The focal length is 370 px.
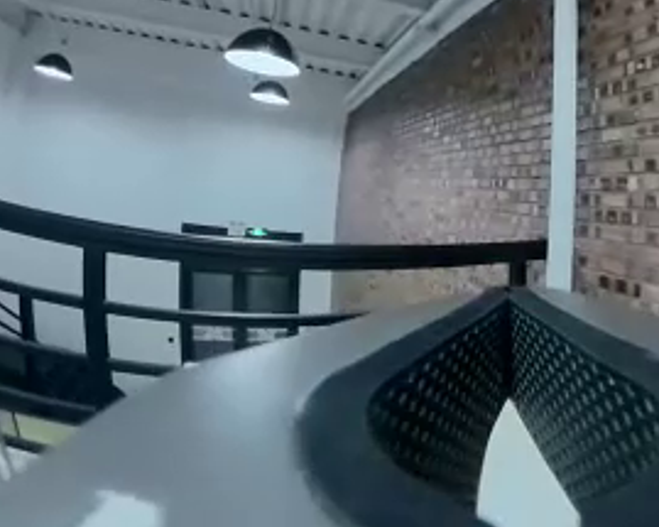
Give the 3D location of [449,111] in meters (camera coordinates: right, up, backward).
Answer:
(0.777, 1.019, -2.334)

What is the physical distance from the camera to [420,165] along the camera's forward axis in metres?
2.86

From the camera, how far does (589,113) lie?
107.6 centimetres

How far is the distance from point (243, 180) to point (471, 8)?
4481 millimetres

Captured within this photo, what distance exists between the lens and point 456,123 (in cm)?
222.0

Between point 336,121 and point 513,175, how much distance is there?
4608mm

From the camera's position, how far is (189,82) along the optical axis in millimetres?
5386

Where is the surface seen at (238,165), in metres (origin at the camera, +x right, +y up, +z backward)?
(-1.388, 1.365, -5.801)

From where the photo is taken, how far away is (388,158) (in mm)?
3763

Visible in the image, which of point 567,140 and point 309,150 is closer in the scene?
point 567,140

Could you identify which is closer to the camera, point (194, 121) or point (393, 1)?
point (393, 1)

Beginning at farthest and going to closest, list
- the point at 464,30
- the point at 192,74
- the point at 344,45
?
the point at 192,74 → the point at 344,45 → the point at 464,30

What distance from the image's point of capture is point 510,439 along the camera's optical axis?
0.60 meters

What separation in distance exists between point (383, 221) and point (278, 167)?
2.63 meters

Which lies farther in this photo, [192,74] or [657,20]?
[192,74]

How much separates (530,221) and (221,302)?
6260 mm

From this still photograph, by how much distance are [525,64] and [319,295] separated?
5.91 m

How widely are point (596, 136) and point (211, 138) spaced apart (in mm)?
5504

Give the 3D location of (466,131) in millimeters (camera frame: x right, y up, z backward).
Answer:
(808, 789, -2096)

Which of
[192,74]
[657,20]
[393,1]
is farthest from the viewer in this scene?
[192,74]

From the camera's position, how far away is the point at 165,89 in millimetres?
5375

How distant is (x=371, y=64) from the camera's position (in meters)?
4.49

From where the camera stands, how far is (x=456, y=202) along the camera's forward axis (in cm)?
223.8
